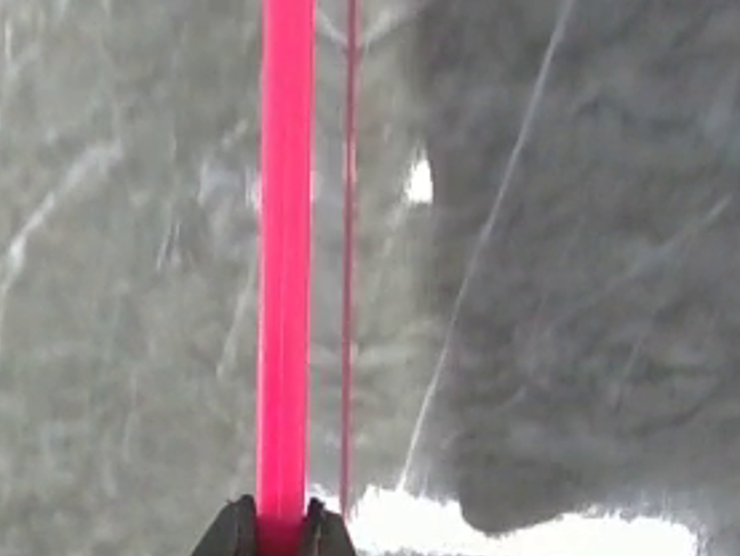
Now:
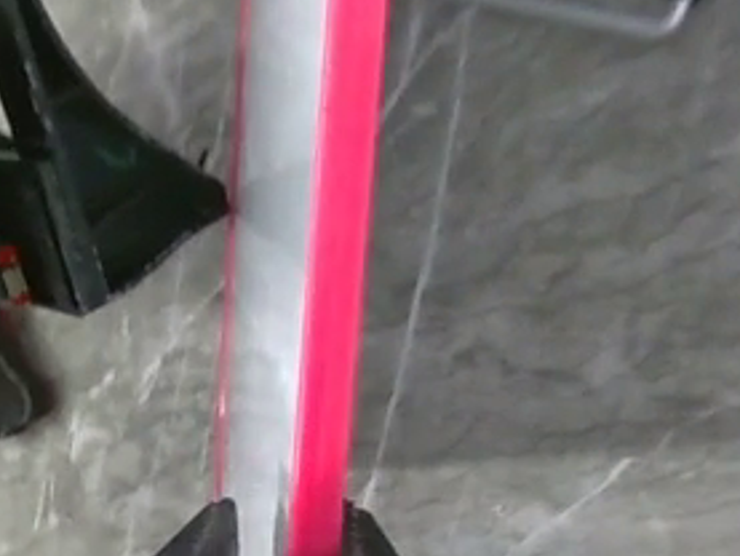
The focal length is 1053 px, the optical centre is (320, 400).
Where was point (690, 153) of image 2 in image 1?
out of view
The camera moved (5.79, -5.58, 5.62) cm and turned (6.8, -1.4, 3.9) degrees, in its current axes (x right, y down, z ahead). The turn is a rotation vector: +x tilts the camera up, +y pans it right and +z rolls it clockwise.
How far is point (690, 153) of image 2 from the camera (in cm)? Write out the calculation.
Same point in image 1: out of view, so can't triangulate
Depth by eye ≈ 30.8 cm
